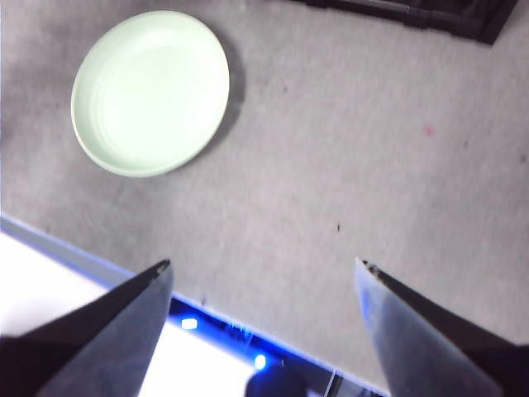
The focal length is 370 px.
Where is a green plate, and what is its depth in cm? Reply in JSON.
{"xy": [150, 92], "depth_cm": 45.8}
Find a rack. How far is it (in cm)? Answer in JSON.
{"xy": [414, 12], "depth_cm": 38.4}
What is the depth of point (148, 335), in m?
0.11
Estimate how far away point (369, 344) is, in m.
0.36
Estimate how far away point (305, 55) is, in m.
0.42
